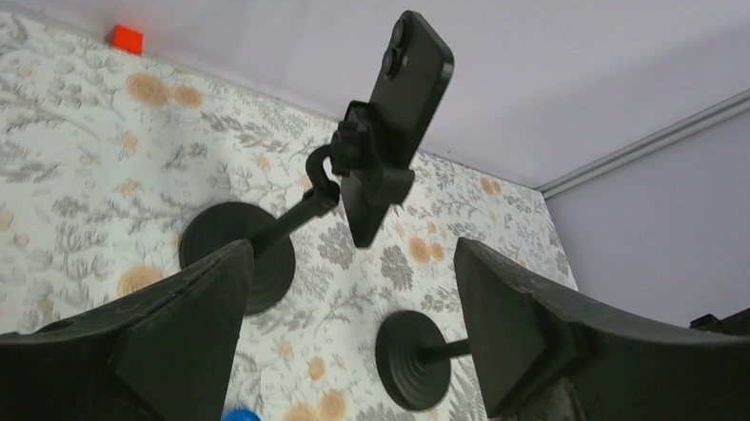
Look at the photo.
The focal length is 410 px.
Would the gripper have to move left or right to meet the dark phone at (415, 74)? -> right
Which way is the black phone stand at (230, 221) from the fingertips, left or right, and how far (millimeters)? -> 119 millimeters to the left
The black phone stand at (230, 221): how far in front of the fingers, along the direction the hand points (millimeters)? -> about 148 millimeters
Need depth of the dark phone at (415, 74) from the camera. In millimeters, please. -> about 217 millimeters
